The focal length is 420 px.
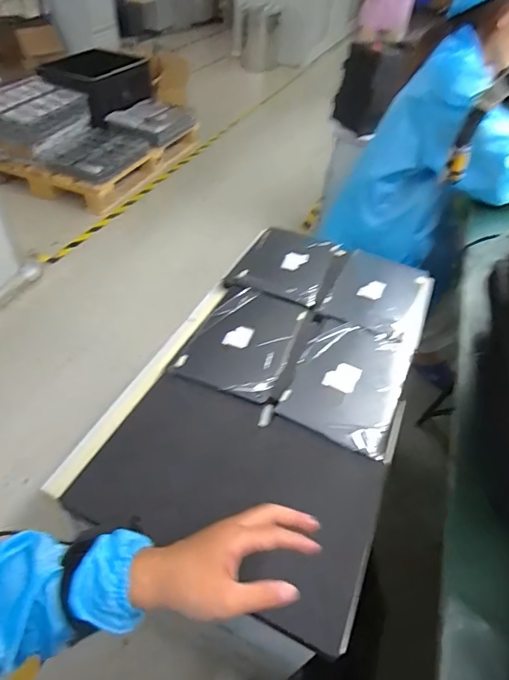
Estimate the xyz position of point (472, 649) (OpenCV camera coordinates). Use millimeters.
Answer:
(207, 294, 398)

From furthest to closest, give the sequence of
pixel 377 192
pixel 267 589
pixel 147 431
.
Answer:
pixel 377 192, pixel 147 431, pixel 267 589

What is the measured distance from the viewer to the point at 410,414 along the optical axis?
147.0 centimetres

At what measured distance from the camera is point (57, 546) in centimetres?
41.4

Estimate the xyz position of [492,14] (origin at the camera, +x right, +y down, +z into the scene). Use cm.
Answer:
(51.7, -70.5, 91.6)

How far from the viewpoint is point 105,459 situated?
59.9 cm

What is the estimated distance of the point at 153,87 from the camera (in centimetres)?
244.8

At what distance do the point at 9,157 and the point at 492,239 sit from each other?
2129mm

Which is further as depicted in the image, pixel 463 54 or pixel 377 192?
pixel 377 192

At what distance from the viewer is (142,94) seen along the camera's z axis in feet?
7.916

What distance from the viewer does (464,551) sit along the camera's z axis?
0.467 metres

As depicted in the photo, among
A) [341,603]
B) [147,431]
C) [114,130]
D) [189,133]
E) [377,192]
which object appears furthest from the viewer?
[189,133]

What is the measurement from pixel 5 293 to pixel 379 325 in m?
1.438

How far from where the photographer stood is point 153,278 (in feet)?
6.251

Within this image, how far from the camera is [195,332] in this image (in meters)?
0.778

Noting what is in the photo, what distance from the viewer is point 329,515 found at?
571 millimetres

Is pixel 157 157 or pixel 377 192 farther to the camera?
pixel 157 157

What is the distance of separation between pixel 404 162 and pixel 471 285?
0.482 metres

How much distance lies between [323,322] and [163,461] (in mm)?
394

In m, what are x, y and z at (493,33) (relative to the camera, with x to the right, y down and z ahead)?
(0.524, -0.670, 0.926)

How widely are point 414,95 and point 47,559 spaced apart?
1170 millimetres

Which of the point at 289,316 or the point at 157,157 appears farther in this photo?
the point at 157,157

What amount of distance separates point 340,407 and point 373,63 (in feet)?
4.703
